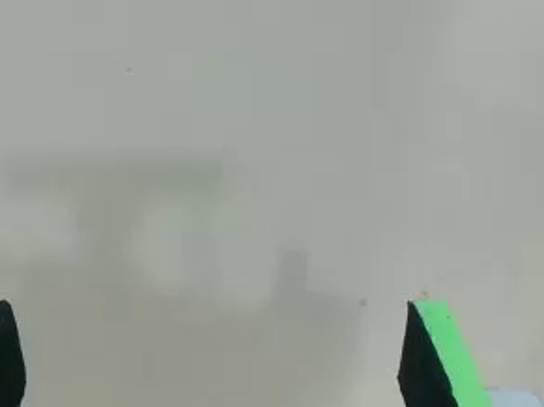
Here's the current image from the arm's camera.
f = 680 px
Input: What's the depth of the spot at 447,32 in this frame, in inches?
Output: 10.9 in, roughly.
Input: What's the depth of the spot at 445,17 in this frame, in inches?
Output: 10.9 in, roughly.
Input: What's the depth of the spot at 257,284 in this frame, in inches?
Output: 10.0 in, roughly.
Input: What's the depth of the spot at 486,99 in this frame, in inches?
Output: 11.0 in, roughly.
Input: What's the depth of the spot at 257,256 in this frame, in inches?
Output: 10.0 in, roughly.
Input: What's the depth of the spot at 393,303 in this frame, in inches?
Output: 10.5 in, roughly.
